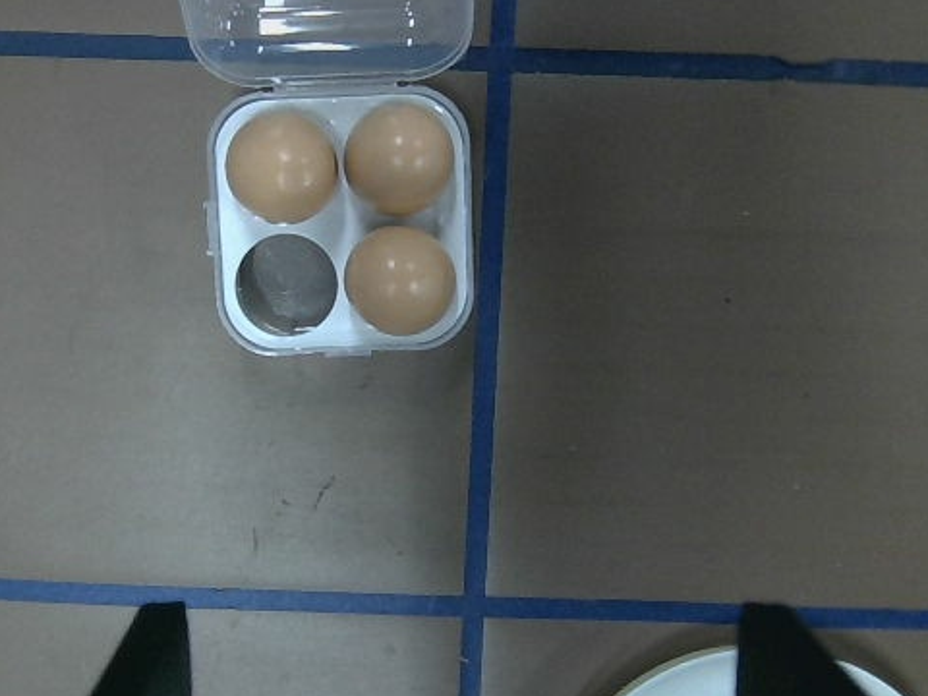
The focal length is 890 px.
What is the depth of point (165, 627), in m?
0.13
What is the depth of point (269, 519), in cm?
40.0
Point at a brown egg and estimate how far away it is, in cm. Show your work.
Position in the image: (399, 271)
Edge pixels: (362, 241), (439, 319)
Apparent span = √((439 − 362)² + (319 − 241)²) = 110 px
Actual span ≈ 4.1 cm
Distance from the camera = focal length × actual span / apparent span = 890 × 4.1 / 110 = 33.2 cm
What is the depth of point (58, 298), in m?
0.39
